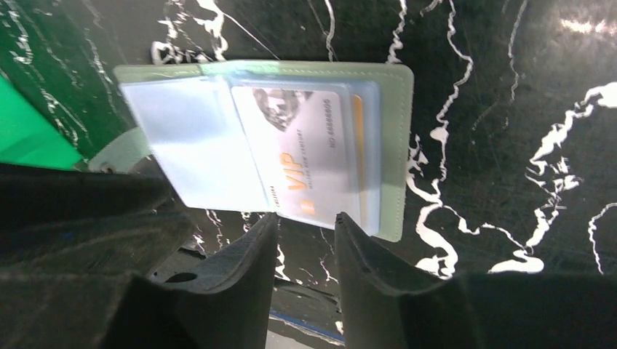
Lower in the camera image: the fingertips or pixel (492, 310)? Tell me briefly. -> In the camera image, pixel (492, 310) appears lower than the fingertips.
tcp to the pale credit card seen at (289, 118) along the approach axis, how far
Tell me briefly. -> Estimated 32mm.
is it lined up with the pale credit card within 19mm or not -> No
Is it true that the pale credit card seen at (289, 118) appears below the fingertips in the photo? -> No.
